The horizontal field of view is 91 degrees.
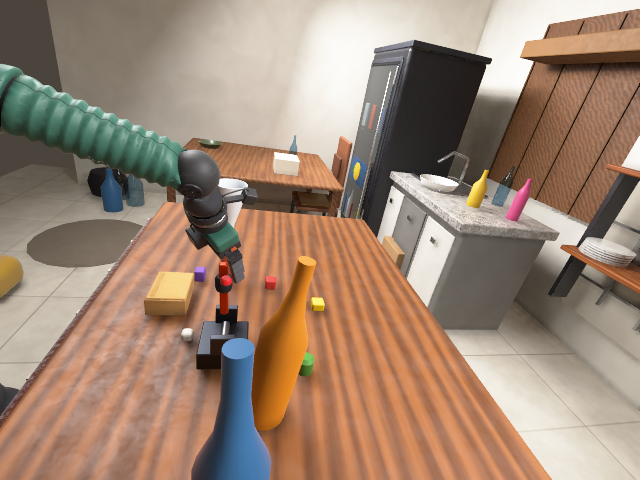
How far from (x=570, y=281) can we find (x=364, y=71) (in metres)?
3.015

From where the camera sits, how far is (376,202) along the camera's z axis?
10.446 ft

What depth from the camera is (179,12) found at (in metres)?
3.181

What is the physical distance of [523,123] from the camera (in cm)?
303.3

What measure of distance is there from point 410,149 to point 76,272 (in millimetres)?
2971

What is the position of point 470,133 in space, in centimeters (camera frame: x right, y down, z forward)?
(184.9, -130.8, 385.3)

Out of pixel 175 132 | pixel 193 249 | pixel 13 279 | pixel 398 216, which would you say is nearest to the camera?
pixel 193 249

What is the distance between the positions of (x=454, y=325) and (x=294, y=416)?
2146mm

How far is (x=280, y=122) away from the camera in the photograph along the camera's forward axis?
3.830 m

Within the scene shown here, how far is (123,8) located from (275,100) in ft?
5.463

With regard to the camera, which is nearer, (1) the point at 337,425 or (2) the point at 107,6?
(1) the point at 337,425

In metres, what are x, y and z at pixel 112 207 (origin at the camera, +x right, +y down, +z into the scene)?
(-2.155, -0.338, 3.257)

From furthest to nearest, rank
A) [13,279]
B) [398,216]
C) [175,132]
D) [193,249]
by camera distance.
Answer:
[175,132] > [398,216] > [13,279] > [193,249]

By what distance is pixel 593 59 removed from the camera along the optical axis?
2.324 metres

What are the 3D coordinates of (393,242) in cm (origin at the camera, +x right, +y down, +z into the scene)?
(69.2, 2.4, 295.1)

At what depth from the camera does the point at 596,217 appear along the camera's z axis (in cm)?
204.3

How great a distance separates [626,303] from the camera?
2044mm

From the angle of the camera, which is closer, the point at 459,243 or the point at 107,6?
the point at 459,243

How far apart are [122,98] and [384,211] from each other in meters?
3.103

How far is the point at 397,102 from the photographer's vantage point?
2.779m

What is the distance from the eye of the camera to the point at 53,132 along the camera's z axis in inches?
14.34

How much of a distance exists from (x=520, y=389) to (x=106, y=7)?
481.3 cm
